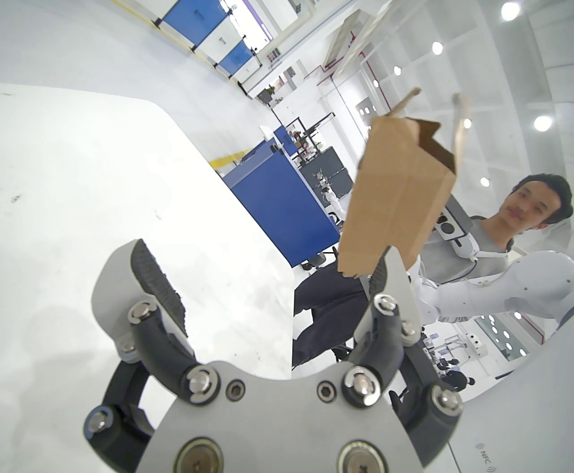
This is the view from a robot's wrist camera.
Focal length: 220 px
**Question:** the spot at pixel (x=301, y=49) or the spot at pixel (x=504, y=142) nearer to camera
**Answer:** spot at pixel (x=504, y=142)

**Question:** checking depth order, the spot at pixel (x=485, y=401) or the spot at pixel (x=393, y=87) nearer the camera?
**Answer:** spot at pixel (x=485, y=401)

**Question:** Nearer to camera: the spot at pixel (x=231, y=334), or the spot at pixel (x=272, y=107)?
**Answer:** spot at pixel (x=231, y=334)

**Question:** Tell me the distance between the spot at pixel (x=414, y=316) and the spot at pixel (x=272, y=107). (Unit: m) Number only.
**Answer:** 7.8

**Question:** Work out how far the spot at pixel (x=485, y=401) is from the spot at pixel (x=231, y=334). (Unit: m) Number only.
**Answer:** 0.5

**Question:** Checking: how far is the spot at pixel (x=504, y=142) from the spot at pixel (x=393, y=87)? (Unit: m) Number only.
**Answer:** 3.4

